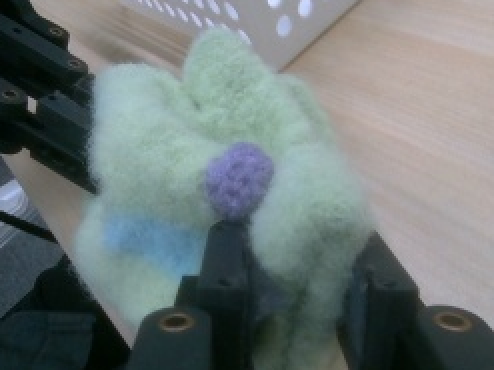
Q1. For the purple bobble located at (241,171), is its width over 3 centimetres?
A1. nope

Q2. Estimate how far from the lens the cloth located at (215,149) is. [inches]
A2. 3.8 inches

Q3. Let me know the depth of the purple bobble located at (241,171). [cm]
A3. 9.2 centimetres

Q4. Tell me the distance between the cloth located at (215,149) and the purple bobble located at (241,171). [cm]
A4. 0.9 centimetres

